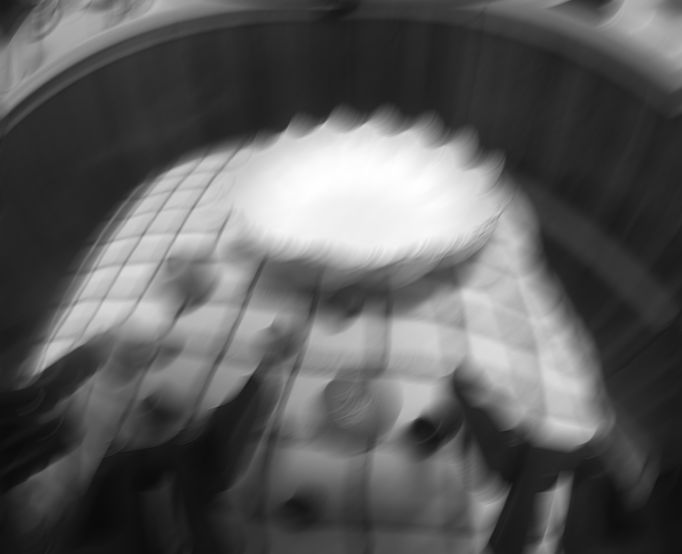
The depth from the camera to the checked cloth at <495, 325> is 21 centimetres.
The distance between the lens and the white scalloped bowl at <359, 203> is 32 centimetres.
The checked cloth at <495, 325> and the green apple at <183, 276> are 26 centimetres apart.
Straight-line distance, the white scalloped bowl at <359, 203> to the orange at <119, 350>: 28 centimetres.
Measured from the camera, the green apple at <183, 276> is 22 centimetres away.
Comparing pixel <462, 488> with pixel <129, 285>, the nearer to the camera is pixel <462, 488>.
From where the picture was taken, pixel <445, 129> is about 53 centimetres away.
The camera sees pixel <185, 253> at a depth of 23 centimetres.
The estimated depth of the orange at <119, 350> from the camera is 17 centimetres.
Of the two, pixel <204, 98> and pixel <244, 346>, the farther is pixel <204, 98>.
